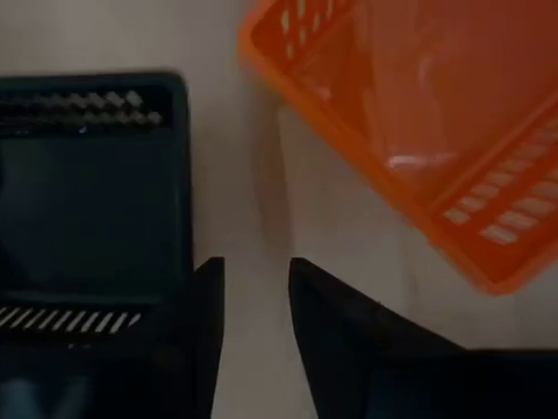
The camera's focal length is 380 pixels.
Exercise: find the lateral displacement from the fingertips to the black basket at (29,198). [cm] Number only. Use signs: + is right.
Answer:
-11.0
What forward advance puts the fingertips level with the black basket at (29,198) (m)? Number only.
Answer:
0.081
